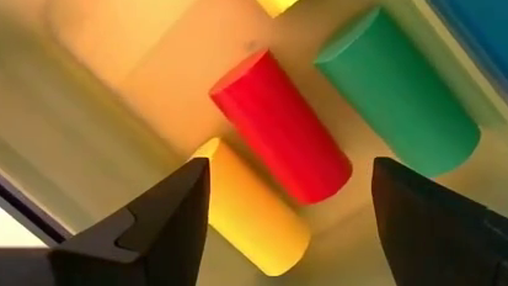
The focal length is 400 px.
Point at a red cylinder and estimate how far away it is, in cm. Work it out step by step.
Pixel: (256, 96)
Edges: (256, 153), (310, 110)
Size in the image = sqrt((310 - 256)**2 + (153 - 110)**2) = 69 px
Real size ~ 2.7 cm
Distance from the camera = focal length * real size / size in the image = 400 * 2.7 / 69 = 15.7 cm
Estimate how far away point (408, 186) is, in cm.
8.4
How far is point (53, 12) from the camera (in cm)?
17.2
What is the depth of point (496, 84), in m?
0.102
